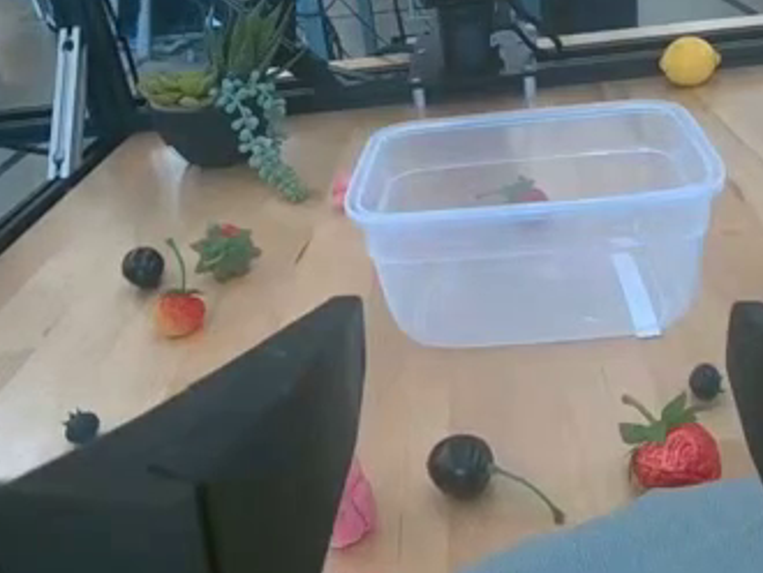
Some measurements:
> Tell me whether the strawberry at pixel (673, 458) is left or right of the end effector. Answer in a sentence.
In this image, the strawberry at pixel (673, 458) sits on the gripper's right.
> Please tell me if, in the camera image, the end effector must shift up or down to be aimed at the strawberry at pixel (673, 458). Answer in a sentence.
To point straight at the strawberry at pixel (673, 458), the robot's hand shifts in its camera picture down.
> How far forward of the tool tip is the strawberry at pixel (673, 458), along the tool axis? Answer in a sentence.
For the fingertips to be even with the strawberry at pixel (673, 458), the arm must advance 12.2 cm.
